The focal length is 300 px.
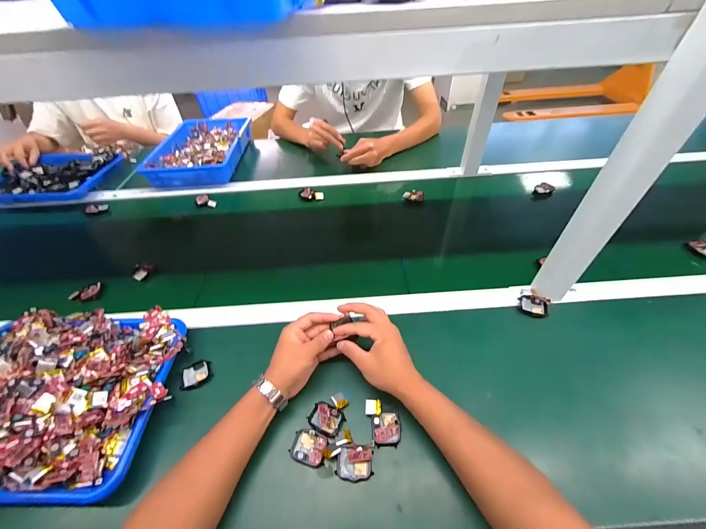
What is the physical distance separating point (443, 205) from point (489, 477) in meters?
0.978

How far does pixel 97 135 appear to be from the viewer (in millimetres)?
913

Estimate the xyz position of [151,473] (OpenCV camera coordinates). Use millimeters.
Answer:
(-266, 276, 396)

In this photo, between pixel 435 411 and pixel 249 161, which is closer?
pixel 435 411

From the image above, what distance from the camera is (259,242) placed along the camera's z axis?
0.759 meters

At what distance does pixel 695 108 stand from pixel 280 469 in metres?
0.603

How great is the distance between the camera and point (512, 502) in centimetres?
30.2

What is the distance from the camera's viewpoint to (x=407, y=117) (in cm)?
120.0

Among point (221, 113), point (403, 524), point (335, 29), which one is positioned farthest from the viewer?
point (221, 113)

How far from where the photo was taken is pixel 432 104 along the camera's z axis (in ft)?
3.008

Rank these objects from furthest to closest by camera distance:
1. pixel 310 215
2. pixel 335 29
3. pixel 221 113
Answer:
pixel 221 113
pixel 310 215
pixel 335 29

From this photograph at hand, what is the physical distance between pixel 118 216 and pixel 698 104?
1075 millimetres

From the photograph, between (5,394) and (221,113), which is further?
(221,113)

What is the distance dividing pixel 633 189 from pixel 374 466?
18.43 inches

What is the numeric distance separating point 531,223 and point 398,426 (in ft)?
2.066

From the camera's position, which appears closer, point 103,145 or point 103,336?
point 103,336

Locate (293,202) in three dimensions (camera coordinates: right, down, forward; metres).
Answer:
(-0.156, -0.163, 0.791)

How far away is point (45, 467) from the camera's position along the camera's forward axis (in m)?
0.365

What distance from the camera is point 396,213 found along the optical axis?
119.9 centimetres

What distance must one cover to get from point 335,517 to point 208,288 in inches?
17.16

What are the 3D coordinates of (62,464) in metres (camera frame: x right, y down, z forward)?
(-0.357, 0.245, 0.368)

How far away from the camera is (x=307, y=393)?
0.443m

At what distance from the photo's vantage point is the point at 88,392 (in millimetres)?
403
